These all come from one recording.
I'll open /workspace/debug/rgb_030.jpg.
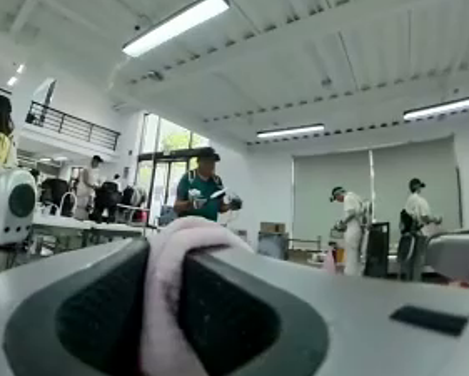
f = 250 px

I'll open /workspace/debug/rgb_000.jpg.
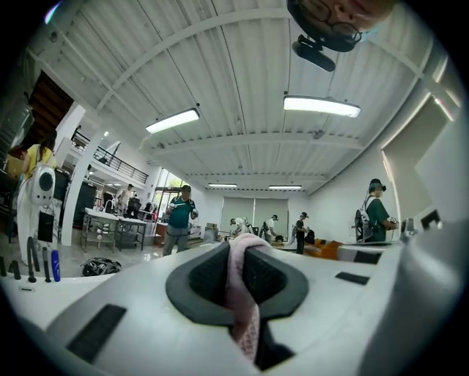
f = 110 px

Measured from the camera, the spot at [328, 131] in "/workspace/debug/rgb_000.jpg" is 1.7 m away.
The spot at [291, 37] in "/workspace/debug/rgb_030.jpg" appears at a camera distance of 2.2 m.
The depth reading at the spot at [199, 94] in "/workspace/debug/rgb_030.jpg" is 3.9 m.
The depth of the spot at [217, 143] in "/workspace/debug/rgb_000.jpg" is 2.3 m.
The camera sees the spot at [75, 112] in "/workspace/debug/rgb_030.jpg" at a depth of 5.1 m.
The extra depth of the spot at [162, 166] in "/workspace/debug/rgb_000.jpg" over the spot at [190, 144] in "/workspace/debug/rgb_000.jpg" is 1.0 m.
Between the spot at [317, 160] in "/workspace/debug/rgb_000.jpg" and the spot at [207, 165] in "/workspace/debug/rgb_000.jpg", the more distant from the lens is the spot at [207, 165] in "/workspace/debug/rgb_000.jpg".
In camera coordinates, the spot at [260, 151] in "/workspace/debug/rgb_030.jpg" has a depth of 6.3 m.
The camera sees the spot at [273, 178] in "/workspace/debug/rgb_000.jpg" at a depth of 3.9 m.
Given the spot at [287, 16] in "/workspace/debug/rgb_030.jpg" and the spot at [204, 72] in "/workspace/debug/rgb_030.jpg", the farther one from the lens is the spot at [204, 72] in "/workspace/debug/rgb_030.jpg".
